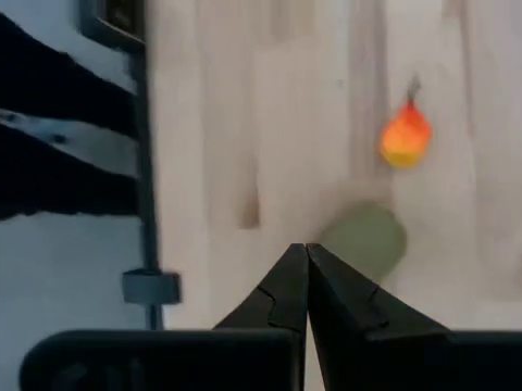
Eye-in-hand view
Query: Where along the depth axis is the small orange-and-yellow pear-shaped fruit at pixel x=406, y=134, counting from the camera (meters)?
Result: 0.197 meters
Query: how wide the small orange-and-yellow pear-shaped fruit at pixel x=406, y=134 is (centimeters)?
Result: 3.1 centimeters
